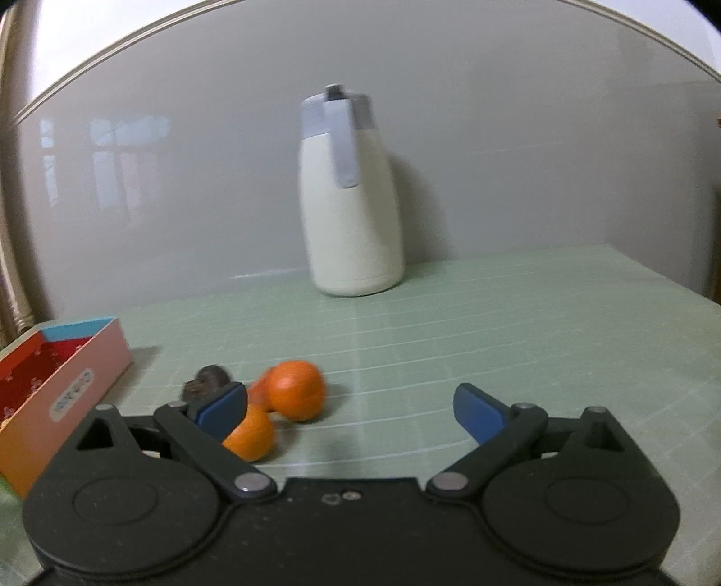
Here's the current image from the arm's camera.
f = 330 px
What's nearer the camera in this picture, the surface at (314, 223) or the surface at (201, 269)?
surface at (314, 223)
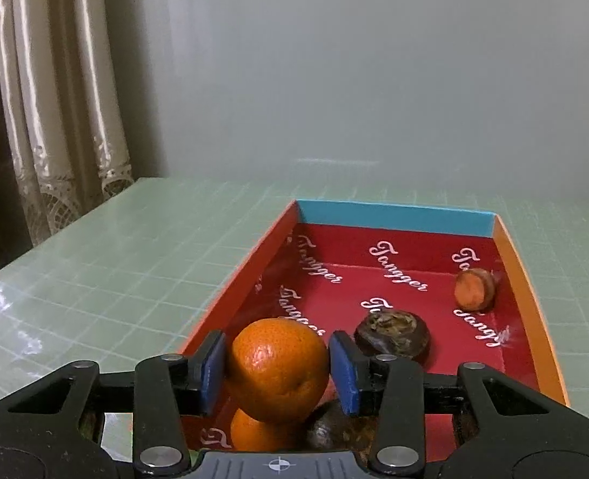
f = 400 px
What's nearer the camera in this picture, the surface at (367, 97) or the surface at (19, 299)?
surface at (19, 299)
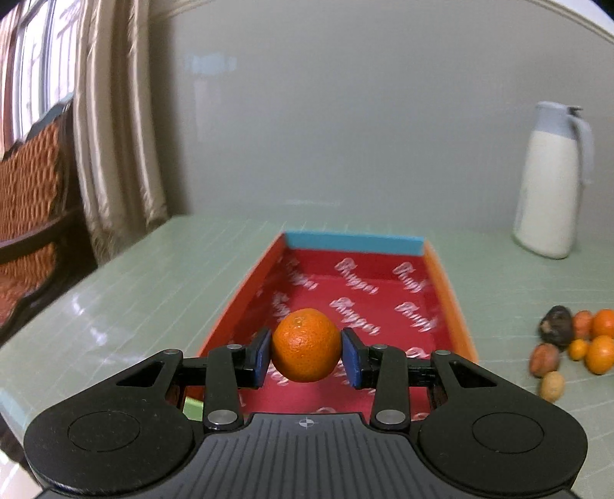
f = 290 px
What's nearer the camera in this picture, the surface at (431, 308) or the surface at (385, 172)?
surface at (431, 308)
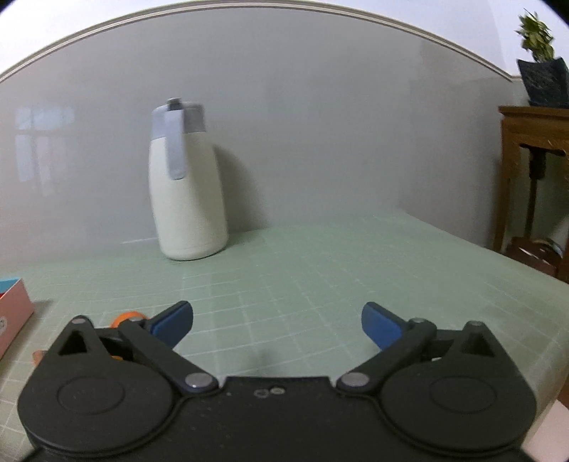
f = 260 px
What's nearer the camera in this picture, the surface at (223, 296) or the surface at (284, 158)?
surface at (223, 296)
